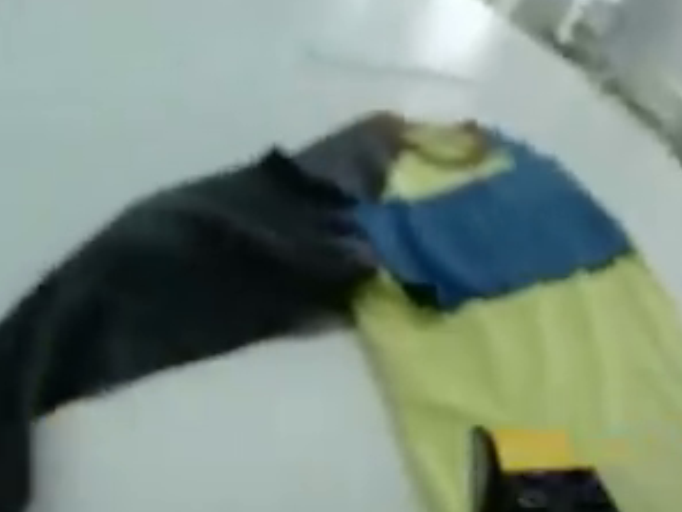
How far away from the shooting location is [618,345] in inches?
13.05

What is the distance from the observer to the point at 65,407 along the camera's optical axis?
17.8cm

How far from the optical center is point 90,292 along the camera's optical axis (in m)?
0.208

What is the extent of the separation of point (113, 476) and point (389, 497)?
0.393ft

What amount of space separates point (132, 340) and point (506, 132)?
0.479 meters

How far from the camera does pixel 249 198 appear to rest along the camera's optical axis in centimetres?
30.6

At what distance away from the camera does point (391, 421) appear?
23.2cm

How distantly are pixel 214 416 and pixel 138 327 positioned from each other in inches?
2.18

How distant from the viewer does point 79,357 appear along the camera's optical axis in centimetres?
18.9

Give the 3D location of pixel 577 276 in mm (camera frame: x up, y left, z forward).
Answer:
(-19, -198, 372)

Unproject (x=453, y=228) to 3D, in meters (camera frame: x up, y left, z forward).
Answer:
(0.019, -0.082, 0.349)

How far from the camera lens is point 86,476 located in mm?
162

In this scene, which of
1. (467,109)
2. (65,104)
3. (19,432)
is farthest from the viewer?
(467,109)

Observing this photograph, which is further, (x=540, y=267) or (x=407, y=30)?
(x=407, y=30)

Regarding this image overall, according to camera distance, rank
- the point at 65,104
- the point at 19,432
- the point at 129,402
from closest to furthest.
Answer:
the point at 19,432 → the point at 129,402 → the point at 65,104

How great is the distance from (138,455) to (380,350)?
5.14 inches

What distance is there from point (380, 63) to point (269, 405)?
0.469 meters

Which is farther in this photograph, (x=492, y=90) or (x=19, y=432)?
(x=492, y=90)

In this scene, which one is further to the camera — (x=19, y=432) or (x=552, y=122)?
(x=552, y=122)

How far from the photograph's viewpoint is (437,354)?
26.6 centimetres

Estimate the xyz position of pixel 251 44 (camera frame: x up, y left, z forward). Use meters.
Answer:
(0.233, 0.091, 0.498)

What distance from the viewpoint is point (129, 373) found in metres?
0.199

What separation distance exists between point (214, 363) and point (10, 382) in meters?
0.095
